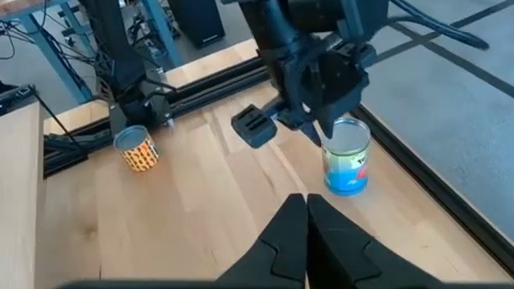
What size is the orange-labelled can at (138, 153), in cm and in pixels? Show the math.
True span: about 8.5 cm
Opposite edges: (126, 128), (146, 170)
Span in pixels = sqrt((146 - 126)^2 + (170 - 128)^2) = 47 px
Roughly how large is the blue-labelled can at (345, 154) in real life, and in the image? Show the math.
True span: about 11.4 cm
Opposite edges: (343, 195), (347, 118)
Span in pixels = sqrt((347 - 343)^2 + (195 - 118)^2) = 77 px
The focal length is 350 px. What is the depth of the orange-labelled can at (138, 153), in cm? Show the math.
Distance = focal length * true span / span in pixels = 350 * 8.5 / 47 = 63.3 cm
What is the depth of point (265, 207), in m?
0.54
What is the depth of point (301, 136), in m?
0.63
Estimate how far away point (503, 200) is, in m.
1.37
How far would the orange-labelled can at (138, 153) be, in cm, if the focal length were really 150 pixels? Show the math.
Distance = focal length * true span / span in pixels = 150 * 8.5 / 47 = 27.1 cm
